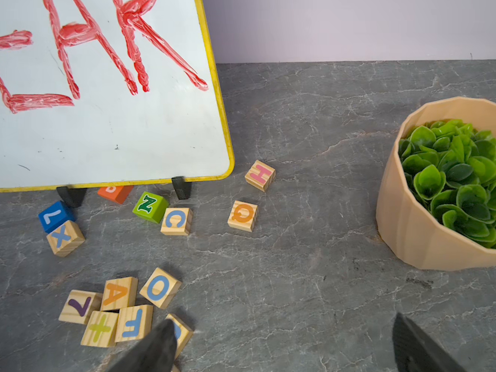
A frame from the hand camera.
Should the end effector go left or right so it's aligned with the leafy plant pot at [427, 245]?
Right
Should the end effector go left or right so it's aligned with the blue-lettered cube at [55, 215]?
Left
Should the end effector go left or right so it's aligned with the whiteboard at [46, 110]?
Left
Should the end effector go left or right so it's aligned with the block at [83, 302]?
Left
Determine the axial distance between the fingertips and the leafy plant pot.
106 millimetres
